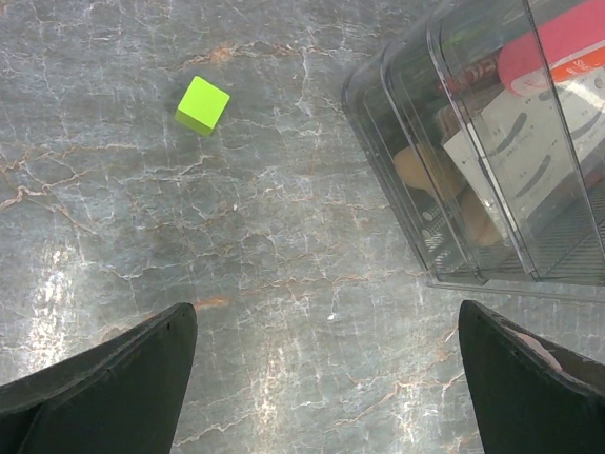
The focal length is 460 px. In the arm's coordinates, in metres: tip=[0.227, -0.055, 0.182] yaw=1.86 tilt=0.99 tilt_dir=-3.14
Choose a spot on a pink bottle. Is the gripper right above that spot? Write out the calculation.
Pink bottle: at (604, 31)
Where the gripper would land: (224, 294)
Gap right in the image ≈ 0.140 m
Gap up in the image ≈ 0.123 m
Image right, in the arm's axes = (cos(yaw), sin(yaw)) = (cos(1.86), sin(1.86)) = (-0.285, 0.958)
Image up, in the arm's axes = (-sin(yaw), cos(yaw)) = (-0.958, -0.285)
Move = gap right × image right + gap up × image up = 0.140 × (-0.285, 0.958) + 0.123 × (-0.958, -0.285) = (-0.158, 0.099) m
New position = tip + move = (0.227, -0.055) + (-0.158, 0.099) = (0.069, 0.044) m
Distance to move = √((-0.158)² + 0.099²) = 0.186 m
Lined up (within 0.02 m)? 0.186 ≥ 0.02, so no
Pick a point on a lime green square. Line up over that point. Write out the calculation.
Lime green square: at (204, 100)
Where the gripper would land: (224, 294)
Gap right in the image ≈ -0.018 m
Gap up in the image ≈ 0.120 m
Image right, in the arm's axes = (cos(yaw), sin(yaw)) = (cos(1.86), sin(1.86)) = (-0.285, 0.958)
Image up, in the arm's axes = (-sin(yaw), cos(yaw)) = (-0.958, -0.285)
Move = gap right × image right + gap up × image up = -0.018 × (-0.285, 0.958) + 0.120 × (-0.958, -0.285) = (-0.110, -0.051) m
New position = tip + move = (0.227, -0.055) + (-0.110, -0.051) = (0.117, -0.106) m
Distance to move = √((-0.110)² + (-0.051)²) = 0.121 m
Lined up already (within 0.02 m)? 0.121 ≥ 0.02, so no
